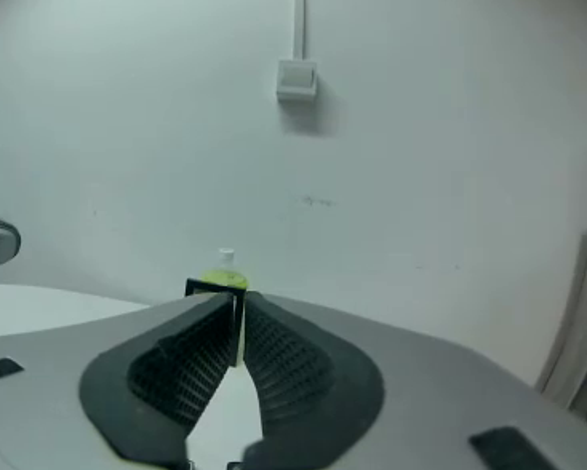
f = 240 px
* **point x=136, y=39 depth value:** 0.451 m.
* **depth of point x=251, y=39:** 0.479 m.
* **viewer distance to point x=354, y=95:** 0.521 m.
* **point x=218, y=167 range from camera:** 0.537 m.
* **point x=136, y=39 / point x=218, y=167 distance:** 0.479 m.
* **lens-to-point x=256, y=35 distance:** 0.478 m.
* **camera range to point x=296, y=202:** 0.560 m.
